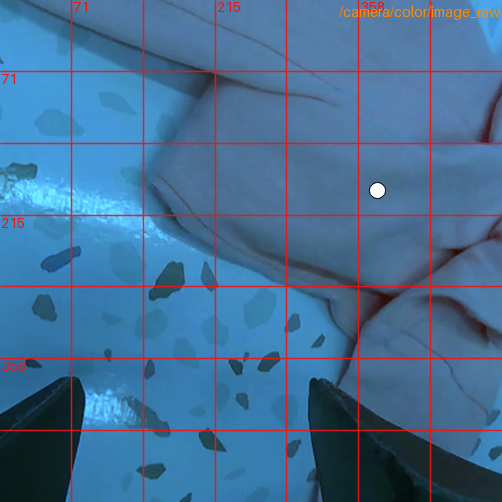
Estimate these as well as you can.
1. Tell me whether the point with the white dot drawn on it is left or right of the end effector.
right
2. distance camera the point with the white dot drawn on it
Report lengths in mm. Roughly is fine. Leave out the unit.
210
